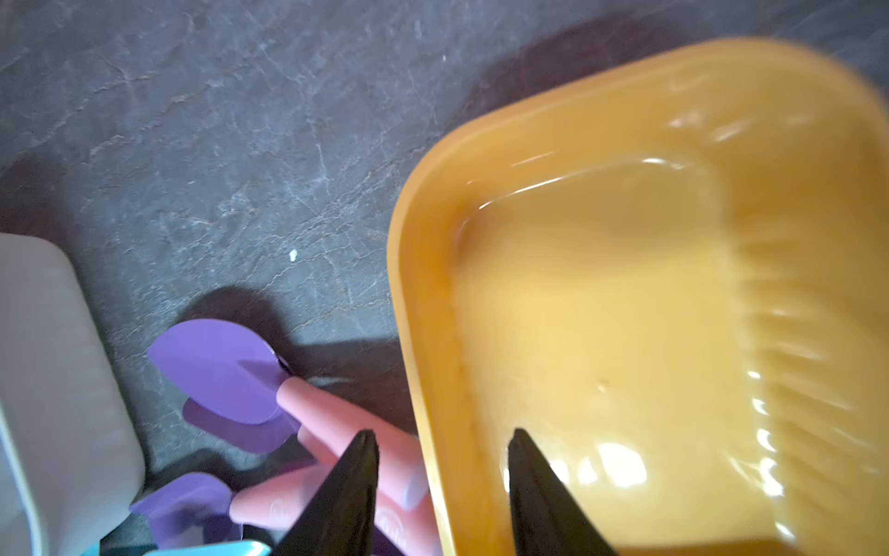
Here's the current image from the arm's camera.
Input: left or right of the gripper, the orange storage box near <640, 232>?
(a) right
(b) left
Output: (a)
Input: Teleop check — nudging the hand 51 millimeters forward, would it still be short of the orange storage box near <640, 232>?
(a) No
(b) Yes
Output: (b)
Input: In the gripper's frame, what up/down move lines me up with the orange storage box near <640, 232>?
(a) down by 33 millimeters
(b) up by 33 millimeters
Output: (b)
